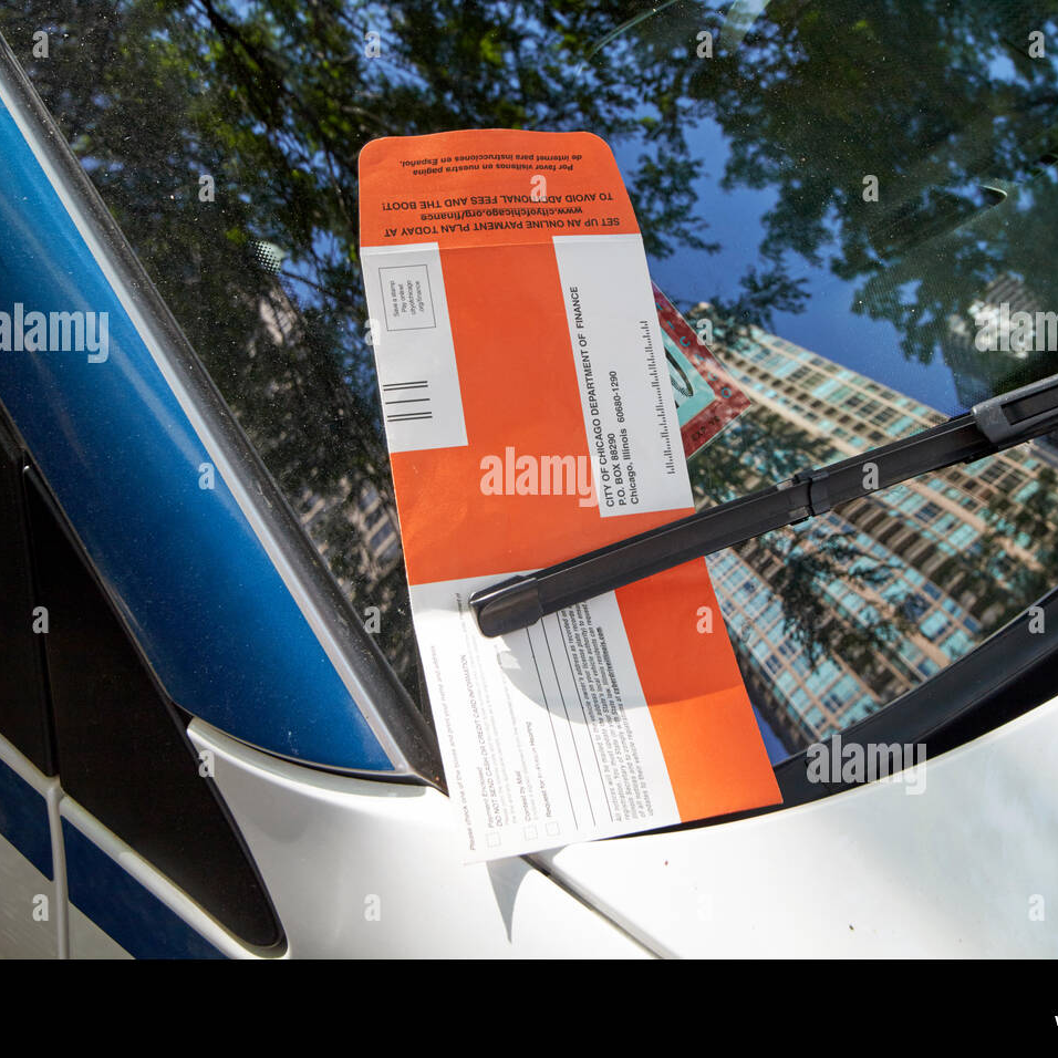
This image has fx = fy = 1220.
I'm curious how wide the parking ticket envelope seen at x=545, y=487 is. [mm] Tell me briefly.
Roughly 95 mm.
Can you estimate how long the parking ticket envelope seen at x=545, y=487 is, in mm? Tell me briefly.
I'd guess 235 mm.
